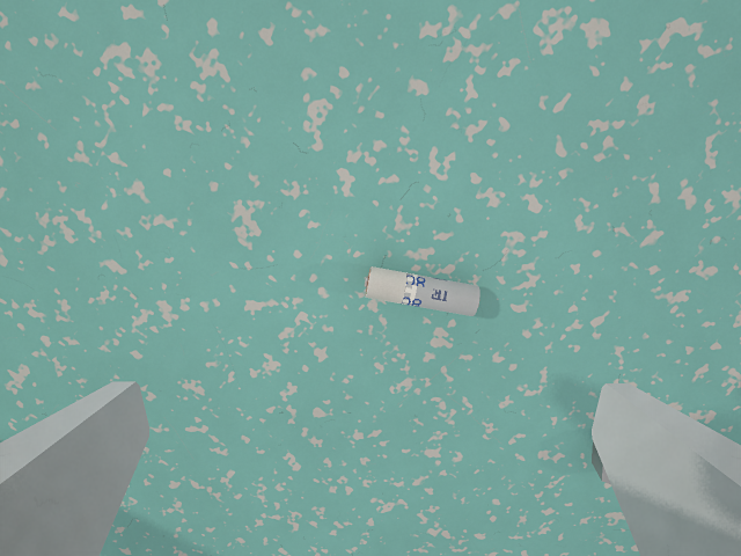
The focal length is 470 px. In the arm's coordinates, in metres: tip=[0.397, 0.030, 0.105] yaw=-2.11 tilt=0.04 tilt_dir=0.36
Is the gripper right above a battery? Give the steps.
Battery: pixel (422, 291)
Spot straight below the gripper: (379, 217)
Error right in the picture: about 0.019 m
Error up in the picture: about -0.030 m
Picture right, in the arm's axes = (cos(yaw), sin(yaw)) = (cos(-2.11), sin(-2.11)) = (-0.513, -0.858)
Picture up, in the arm's axes = (-sin(yaw), cos(yaw)) = (0.858, -0.513)
Move = error right * picture right + error up * picture up = 0.019 * (-0.513, -0.858) + (-0.030) * (0.858, -0.513) = (-0.035, -0.001) m
Goal = tip + move = (0.397, 0.030) + (-0.035, -0.001) = (0.362, 0.029) m
Distance to move = sqrt((-0.035)^2 + (-0.001)^2) = 0.035 m
Lined up (within 0.02 m)? 0.035 >= 0.02, so no
